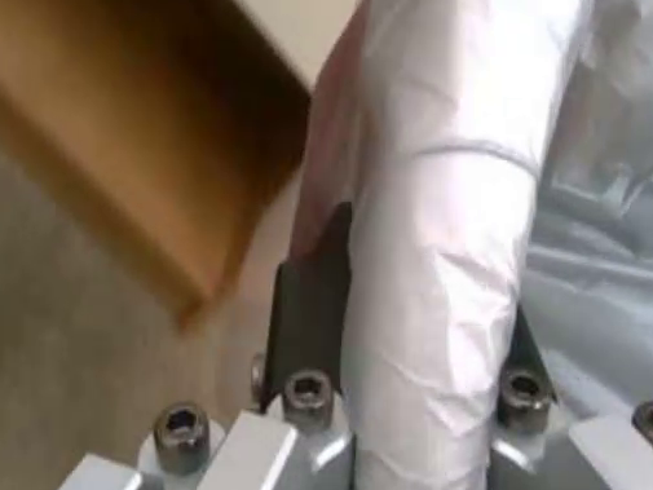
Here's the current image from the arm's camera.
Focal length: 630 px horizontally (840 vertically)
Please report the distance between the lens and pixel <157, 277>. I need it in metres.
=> 0.601 m or so.
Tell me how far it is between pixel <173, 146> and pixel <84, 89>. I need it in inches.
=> roughly 3.8 in
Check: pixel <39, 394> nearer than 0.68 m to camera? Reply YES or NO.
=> YES
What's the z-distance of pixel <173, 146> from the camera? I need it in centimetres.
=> I'd estimate 65.5 cm.
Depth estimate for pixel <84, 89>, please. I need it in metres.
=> Its depth is about 0.602 m.
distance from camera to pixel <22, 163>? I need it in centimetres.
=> Maybe 57.3 cm.
